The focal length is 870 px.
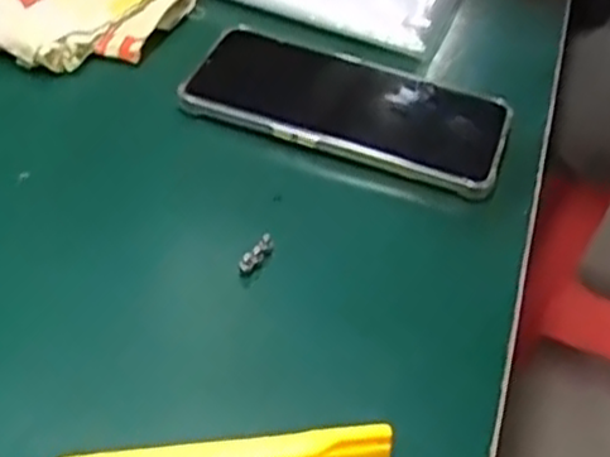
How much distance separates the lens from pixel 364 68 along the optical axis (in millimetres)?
491

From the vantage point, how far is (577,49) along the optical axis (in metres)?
1.016

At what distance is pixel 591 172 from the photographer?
1.062 m

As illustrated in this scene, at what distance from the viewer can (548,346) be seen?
1.246m

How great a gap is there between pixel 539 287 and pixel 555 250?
63mm

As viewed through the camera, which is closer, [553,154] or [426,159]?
[426,159]

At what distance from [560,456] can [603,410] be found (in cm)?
10.1

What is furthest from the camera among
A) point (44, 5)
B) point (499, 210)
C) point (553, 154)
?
point (553, 154)

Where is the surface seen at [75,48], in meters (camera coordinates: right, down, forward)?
(-0.124, -0.097, 0.469)

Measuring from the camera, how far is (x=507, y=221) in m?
0.434

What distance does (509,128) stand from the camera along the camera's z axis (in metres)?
0.462

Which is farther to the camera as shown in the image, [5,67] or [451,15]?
[451,15]

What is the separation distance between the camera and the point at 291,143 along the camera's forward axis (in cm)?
44.5

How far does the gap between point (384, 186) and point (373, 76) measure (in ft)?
0.264

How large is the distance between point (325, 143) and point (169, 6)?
0.459 feet

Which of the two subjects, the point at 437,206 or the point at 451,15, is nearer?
the point at 437,206

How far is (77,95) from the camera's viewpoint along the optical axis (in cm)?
46.9

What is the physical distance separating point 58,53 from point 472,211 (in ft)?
0.762

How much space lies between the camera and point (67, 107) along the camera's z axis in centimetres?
47.0

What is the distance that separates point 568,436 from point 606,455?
0.063 m

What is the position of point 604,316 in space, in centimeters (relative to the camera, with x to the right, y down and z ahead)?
(41.7, 12.2, 120.9)

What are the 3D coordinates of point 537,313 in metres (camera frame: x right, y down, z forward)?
(0.328, 0.120, 1.226)

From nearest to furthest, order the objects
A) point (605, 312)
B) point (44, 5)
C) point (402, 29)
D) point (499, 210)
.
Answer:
point (499, 210)
point (44, 5)
point (402, 29)
point (605, 312)
